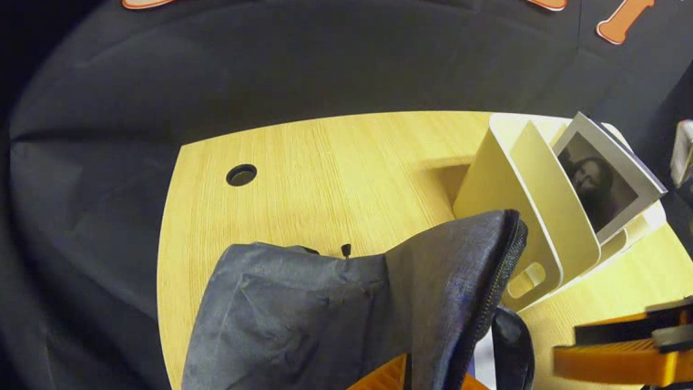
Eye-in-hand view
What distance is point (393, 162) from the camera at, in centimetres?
Approximately 53.9cm.

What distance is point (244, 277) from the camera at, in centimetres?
Approximately 33.0cm.

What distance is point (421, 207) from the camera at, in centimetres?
Approximately 46.2cm.

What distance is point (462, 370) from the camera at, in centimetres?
Approximately 8.1cm.

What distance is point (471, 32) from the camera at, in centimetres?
Approximately 46.8cm.

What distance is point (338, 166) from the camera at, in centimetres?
Approximately 53.0cm.

